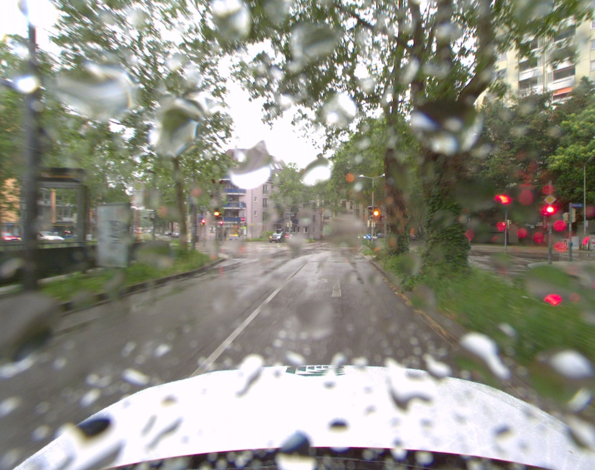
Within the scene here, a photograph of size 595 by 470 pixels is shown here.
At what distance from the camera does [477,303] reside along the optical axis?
5.69 metres

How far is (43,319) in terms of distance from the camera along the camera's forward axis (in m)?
6.79

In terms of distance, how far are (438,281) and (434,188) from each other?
2.84 meters

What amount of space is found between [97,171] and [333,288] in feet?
185

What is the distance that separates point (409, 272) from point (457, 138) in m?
3.49

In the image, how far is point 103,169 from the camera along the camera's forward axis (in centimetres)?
5607

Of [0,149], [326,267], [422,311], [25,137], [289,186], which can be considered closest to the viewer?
[422,311]

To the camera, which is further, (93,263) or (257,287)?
(93,263)

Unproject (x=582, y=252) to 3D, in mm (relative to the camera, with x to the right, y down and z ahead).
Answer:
(28469, 1760, 34472)

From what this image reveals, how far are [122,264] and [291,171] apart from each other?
60352 mm

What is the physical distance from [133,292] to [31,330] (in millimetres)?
3887

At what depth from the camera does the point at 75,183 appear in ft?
36.4

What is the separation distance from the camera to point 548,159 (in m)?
39.0

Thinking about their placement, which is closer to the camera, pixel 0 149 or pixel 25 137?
pixel 25 137

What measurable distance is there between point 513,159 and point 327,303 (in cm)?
4737

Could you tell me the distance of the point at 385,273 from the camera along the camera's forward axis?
41.2ft

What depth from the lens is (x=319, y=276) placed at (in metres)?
12.6

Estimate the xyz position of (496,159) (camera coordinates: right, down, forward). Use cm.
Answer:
(2445, -910, 4248)

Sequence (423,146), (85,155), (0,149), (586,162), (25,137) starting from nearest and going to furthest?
(25,137) < (423,146) < (85,155) < (0,149) < (586,162)

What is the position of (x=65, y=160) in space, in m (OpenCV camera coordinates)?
(-18.91, -6.05, 29.87)

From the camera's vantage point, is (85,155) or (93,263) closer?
(93,263)

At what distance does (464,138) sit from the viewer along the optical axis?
28.3 ft

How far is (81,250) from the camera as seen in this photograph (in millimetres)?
10712
